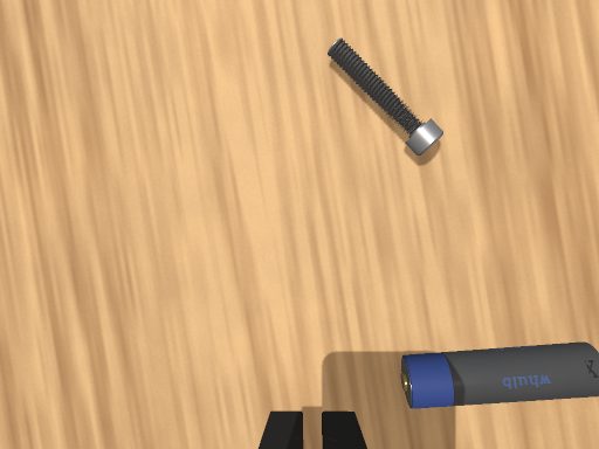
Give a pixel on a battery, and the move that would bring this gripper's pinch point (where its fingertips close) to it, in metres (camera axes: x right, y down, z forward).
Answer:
[501, 375], offset (0.064, -0.009, 0.026)

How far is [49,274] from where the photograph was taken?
16.4 centimetres

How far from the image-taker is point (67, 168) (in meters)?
0.164

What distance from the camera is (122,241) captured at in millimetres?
163

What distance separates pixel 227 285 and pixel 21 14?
0.137m

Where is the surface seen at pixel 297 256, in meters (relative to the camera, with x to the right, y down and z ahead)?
(-0.001, 0.013, 0.159)

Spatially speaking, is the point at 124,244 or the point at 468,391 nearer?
the point at 468,391

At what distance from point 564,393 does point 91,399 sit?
17.5cm

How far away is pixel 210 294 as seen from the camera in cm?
16.1

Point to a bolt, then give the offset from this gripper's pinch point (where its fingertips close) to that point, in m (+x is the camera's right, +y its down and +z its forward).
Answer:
(385, 98), offset (0.028, -0.106, 0.036)

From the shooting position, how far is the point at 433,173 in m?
0.156

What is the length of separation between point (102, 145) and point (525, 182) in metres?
0.165

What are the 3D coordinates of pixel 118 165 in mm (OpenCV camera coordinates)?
(-72, -24, 163)

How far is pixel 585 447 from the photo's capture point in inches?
6.05

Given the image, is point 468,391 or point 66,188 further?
point 66,188

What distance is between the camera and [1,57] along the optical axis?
0.541ft

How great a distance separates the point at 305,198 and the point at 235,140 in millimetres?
36

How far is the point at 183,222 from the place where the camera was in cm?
16.1
